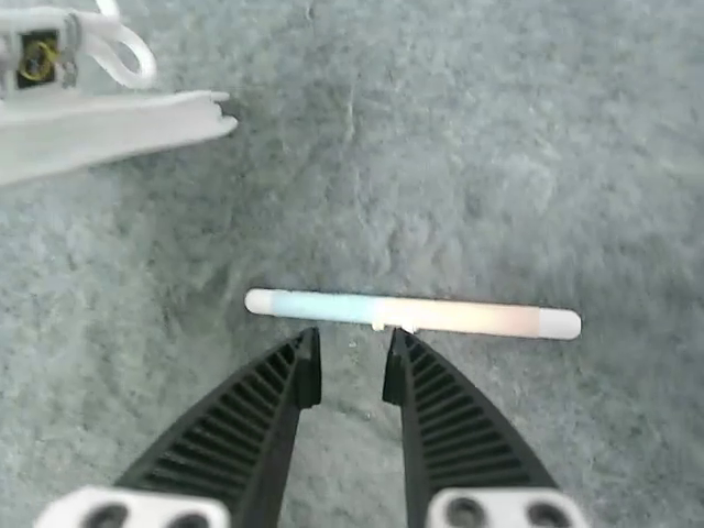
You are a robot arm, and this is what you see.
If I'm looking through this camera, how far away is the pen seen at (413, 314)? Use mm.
About 209 mm
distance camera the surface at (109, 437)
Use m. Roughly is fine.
About 0.25 m
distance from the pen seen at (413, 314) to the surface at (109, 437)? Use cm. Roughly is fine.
About 17 cm
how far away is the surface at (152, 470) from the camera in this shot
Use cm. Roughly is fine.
About 8 cm
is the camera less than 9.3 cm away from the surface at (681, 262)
No
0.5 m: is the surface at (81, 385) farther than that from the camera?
No
